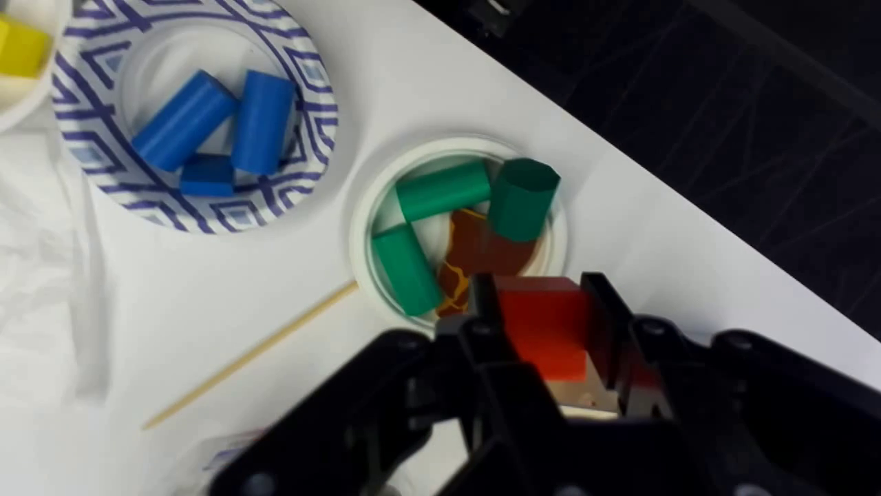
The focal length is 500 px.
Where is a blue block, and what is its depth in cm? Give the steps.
Location: (270, 91)
Opposite edges: (250, 172), (274, 76)
Size in pixels = √((274 − 250)² + (172 − 76)²) = 99 px
True size ≈ 6.2 cm
Depth = focal length × true size / size in pixels = 500 × 6.2 / 99 = 31.3 cm
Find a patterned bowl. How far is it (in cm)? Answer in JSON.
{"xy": [139, 43], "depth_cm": 31.0}
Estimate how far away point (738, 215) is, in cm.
120.9
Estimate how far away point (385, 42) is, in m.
0.339
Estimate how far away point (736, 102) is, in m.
1.143
